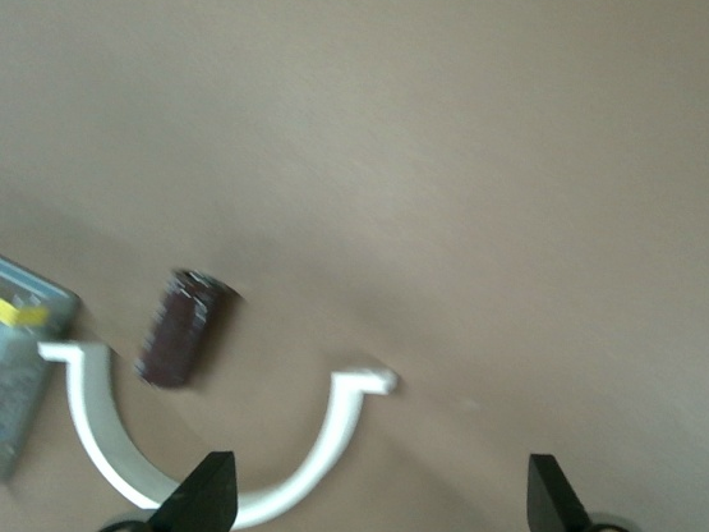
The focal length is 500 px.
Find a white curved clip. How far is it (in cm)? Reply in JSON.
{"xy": [143, 485], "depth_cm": 27.5}
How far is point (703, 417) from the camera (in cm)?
24.7
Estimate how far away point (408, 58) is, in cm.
26.6
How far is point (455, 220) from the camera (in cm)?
26.4
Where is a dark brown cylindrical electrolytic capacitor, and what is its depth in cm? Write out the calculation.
Pixel: (194, 294)
Endpoints: (152, 382), (206, 275)
Size in pixels = sqrt((206 - 152)^2 + (382 - 275)^2) = 120 px
True size: about 6.4 cm
Depth = focal length * true size / size in pixels = 500 * 6.4 / 120 = 26.7 cm
